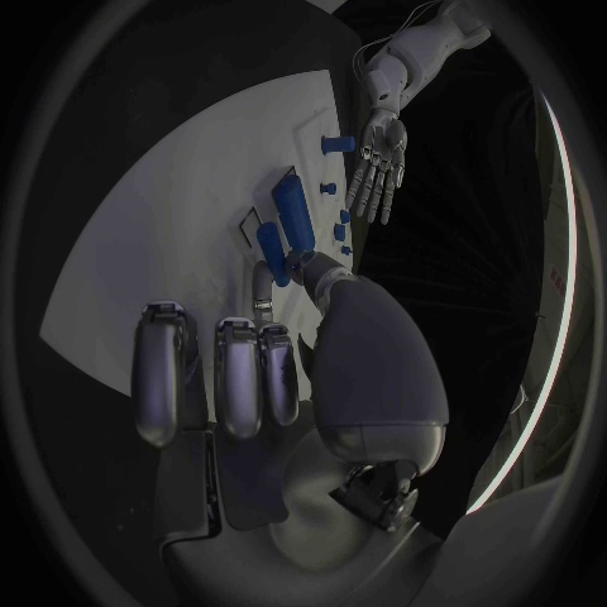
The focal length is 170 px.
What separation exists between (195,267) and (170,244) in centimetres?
2.2

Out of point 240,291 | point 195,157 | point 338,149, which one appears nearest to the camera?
point 195,157

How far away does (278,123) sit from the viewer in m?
0.132

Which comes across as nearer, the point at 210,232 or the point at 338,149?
the point at 210,232

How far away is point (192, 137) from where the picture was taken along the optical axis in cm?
7.9

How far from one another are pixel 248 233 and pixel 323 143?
16.1cm

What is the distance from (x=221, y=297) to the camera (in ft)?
0.419

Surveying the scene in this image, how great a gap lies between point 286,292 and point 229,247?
3.45 inches

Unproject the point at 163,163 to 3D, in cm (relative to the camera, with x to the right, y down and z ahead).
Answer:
(-8.1, -6.7, 6.9)

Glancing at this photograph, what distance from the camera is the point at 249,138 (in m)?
0.113

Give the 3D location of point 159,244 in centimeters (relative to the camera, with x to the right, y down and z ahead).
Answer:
(-8.5, -2.8, 8.0)

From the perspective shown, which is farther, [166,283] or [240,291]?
[240,291]

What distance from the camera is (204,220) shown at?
10.3 cm

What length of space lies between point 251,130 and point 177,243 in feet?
0.315

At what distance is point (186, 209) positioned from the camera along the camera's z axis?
9.1 centimetres

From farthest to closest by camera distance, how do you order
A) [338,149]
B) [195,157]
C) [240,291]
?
[338,149]
[240,291]
[195,157]

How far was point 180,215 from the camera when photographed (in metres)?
0.088

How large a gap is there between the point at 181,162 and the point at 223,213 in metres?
0.043

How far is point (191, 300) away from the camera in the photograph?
105 millimetres

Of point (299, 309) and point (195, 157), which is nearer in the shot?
point (195, 157)

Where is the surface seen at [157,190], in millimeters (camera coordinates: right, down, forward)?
(-84, -53, 71)

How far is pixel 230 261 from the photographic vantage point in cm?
12.9

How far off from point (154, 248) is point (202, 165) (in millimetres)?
56
